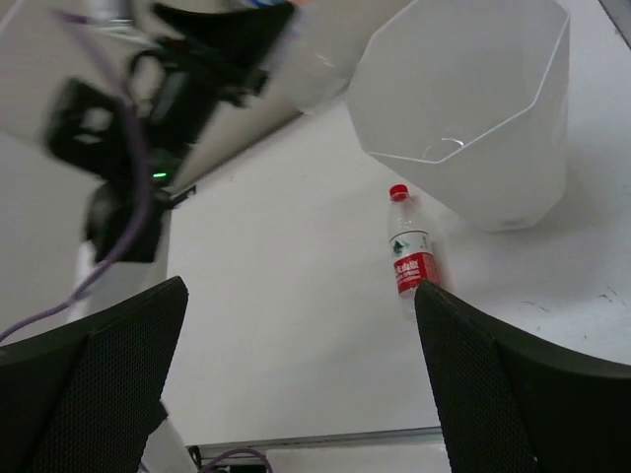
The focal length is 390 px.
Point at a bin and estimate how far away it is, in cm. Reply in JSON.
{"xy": [484, 118], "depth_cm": 52.8}
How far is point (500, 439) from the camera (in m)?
0.080
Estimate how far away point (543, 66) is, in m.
0.409
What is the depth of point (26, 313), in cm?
83.4
